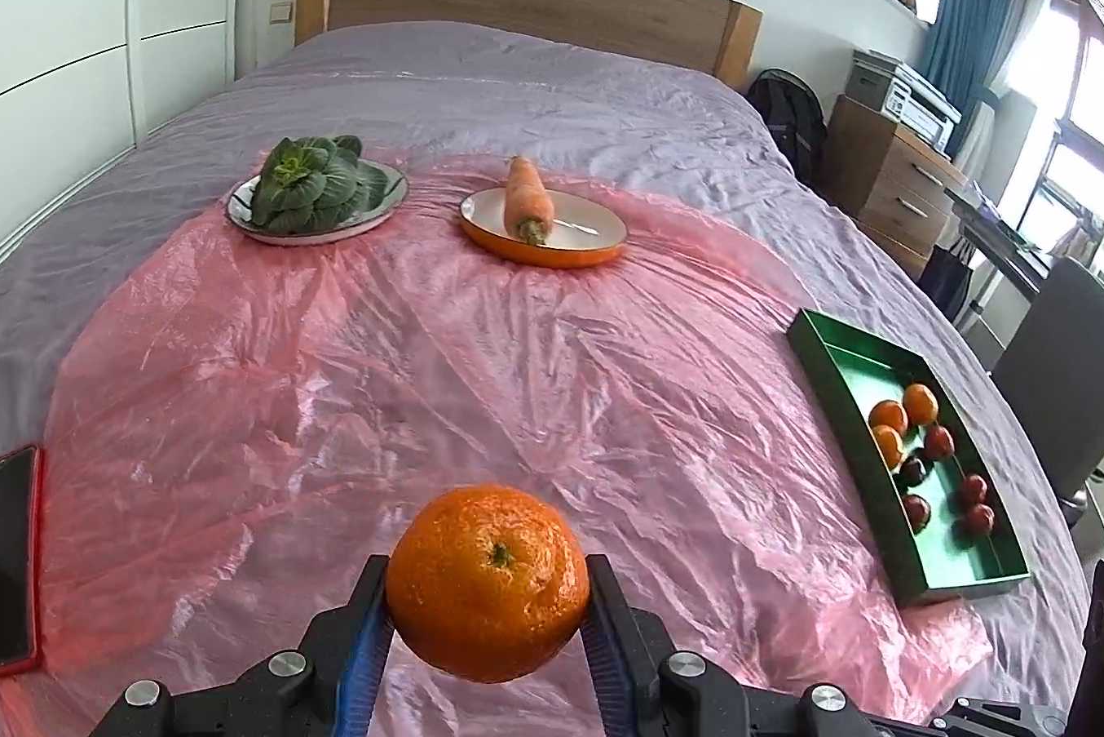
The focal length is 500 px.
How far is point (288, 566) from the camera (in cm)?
22.1
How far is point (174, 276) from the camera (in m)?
0.32
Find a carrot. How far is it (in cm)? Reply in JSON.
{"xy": [530, 203], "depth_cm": 42.3}
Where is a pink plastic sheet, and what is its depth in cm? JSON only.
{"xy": [399, 379], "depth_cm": 30.8}
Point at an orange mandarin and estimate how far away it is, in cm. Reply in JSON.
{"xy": [487, 583], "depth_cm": 9.4}
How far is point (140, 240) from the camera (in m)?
0.39
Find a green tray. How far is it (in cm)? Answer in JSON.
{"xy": [832, 370], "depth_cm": 35.9}
